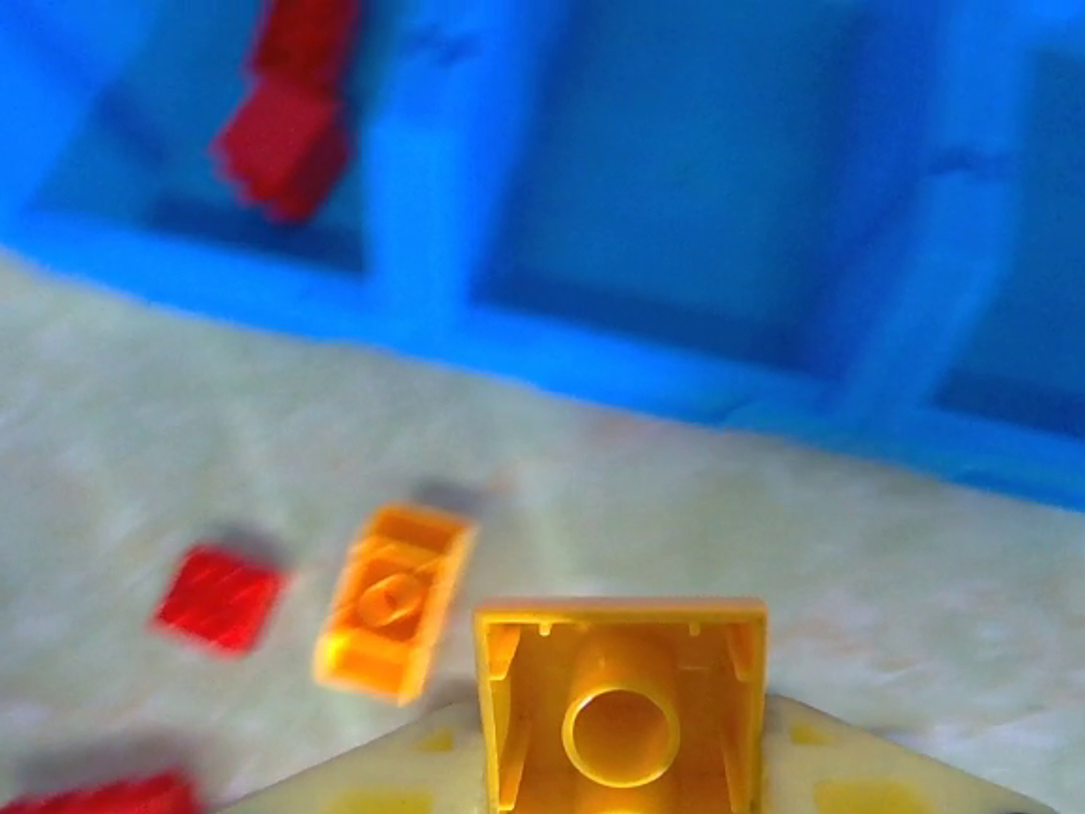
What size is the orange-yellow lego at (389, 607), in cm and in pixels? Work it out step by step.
Physical size ~ 6.4 cm
Edges: (362, 690), (422, 509)
Size in pixels = sqrt((422 - 362)**2 + (690 - 509)**2) = 191 px
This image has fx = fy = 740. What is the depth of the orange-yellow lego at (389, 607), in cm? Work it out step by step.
Depth = focal length * physical size / size in pixels = 740 * 6.4 / 191 = 24.8 cm
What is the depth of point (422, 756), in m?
0.076
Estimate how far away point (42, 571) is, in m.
0.274
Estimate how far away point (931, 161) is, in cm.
20.3
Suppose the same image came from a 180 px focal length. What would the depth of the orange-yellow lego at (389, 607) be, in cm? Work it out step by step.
Depth = focal length * physical size / size in pixels = 180 * 6.4 / 191 = 6.0 cm
